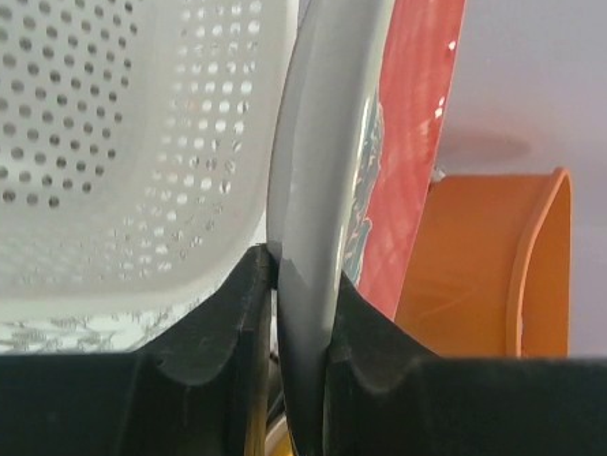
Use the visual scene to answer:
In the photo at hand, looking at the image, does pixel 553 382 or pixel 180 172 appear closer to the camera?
pixel 553 382

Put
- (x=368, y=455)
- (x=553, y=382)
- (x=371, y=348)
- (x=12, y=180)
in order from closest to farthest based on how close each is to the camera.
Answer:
1. (x=553, y=382)
2. (x=368, y=455)
3. (x=371, y=348)
4. (x=12, y=180)

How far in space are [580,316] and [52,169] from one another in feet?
2.75

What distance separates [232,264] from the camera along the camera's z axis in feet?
0.92

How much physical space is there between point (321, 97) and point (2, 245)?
0.678ft

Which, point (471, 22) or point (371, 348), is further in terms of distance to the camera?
point (471, 22)

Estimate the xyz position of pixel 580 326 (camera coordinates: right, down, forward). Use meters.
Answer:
(0.439, 0.156, 0.857)

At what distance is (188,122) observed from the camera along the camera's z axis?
1.040 ft

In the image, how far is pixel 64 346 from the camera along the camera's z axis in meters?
0.30

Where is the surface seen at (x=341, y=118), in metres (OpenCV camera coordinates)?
(0.007, -0.021, 0.103)

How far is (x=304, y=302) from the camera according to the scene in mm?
110

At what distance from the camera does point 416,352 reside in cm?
8.1

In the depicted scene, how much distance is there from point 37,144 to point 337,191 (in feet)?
0.70

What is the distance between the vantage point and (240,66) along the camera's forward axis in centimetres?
30.7

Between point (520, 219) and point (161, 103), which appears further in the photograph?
point (520, 219)

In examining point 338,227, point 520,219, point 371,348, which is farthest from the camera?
point 520,219

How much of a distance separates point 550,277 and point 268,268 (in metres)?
0.70

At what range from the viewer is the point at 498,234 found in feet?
1.72

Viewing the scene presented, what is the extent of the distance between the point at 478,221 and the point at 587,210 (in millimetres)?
358

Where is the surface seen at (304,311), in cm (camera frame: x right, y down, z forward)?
(0.0, 1.7, 11.0)

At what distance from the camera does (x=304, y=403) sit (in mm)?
112

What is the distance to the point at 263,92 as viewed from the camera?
302mm

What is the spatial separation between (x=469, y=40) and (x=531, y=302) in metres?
0.47
